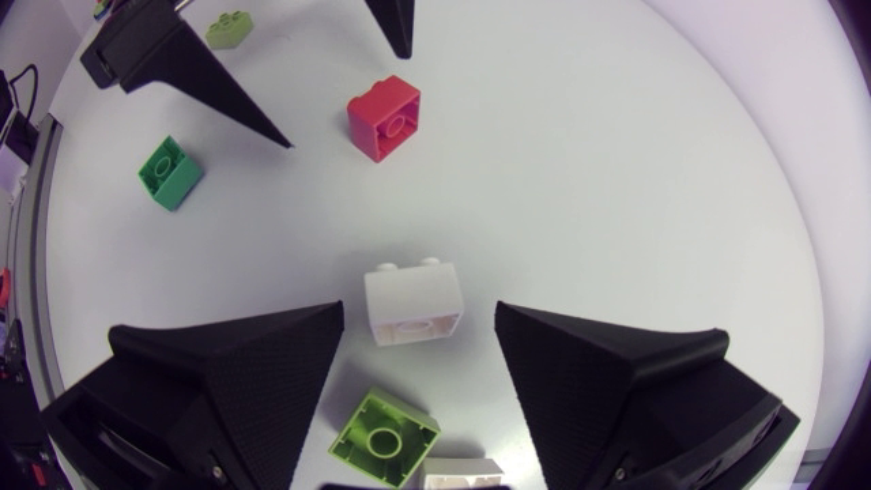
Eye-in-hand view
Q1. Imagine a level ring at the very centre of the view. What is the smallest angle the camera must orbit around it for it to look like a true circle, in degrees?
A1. 18

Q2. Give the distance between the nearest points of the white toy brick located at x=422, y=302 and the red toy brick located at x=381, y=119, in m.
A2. 0.06

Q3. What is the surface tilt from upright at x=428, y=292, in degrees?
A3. 77

